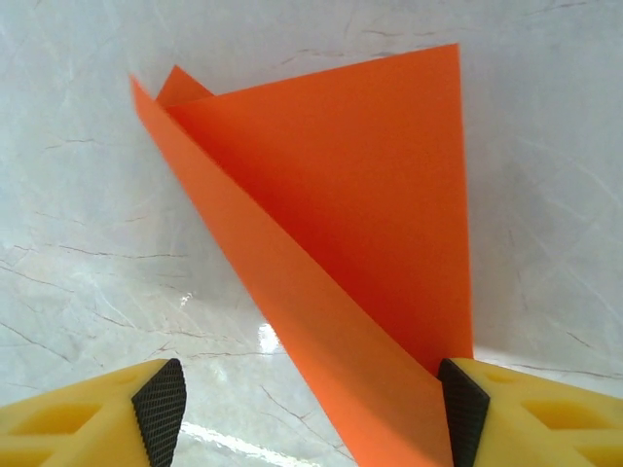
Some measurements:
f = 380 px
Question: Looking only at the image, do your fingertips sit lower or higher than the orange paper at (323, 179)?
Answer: lower

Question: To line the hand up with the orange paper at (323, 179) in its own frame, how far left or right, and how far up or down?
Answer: 0.2 in right / 1.6 in up

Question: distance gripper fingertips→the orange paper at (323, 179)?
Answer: 2.0 in

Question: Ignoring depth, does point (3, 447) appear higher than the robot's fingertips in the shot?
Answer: no

